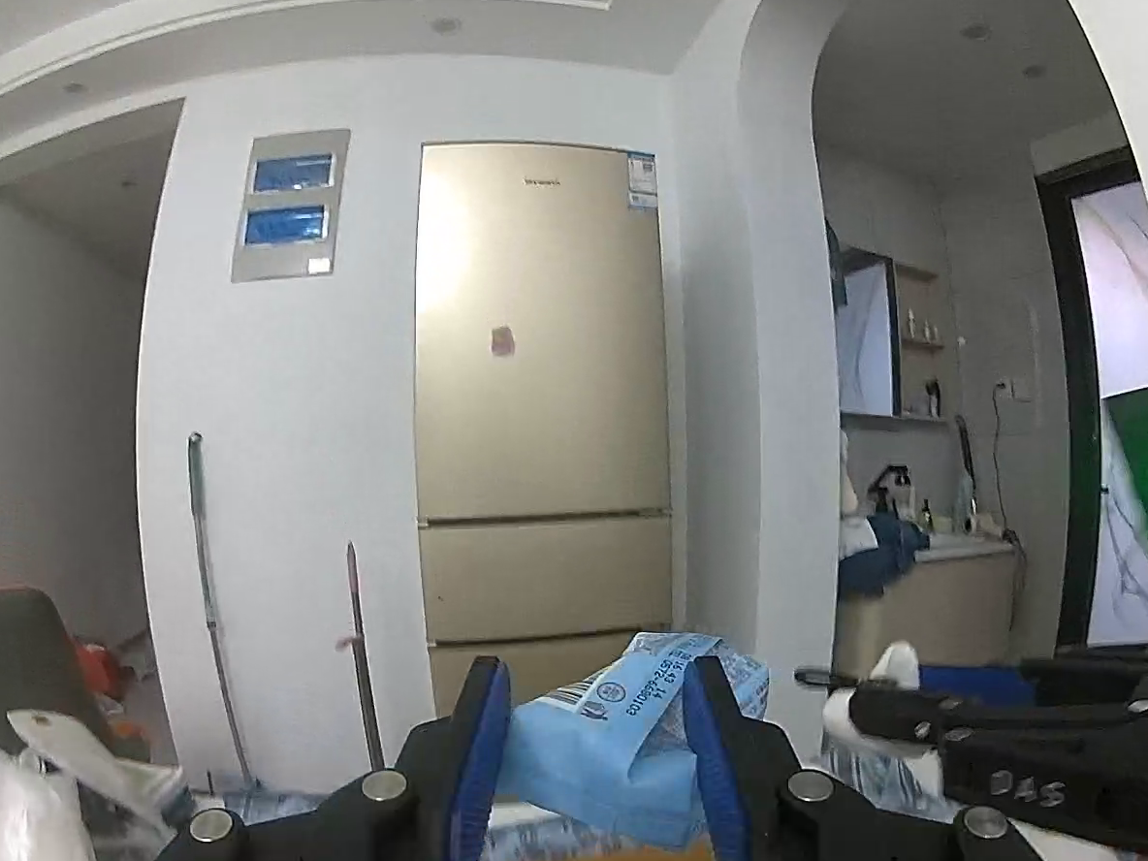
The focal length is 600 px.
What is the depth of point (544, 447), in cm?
117.5
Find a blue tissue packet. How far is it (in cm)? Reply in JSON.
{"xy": [621, 771], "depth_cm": 9.9}
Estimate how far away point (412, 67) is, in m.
1.469
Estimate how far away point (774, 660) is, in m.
1.433
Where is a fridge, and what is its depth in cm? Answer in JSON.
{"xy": [545, 469], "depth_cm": 117.9}
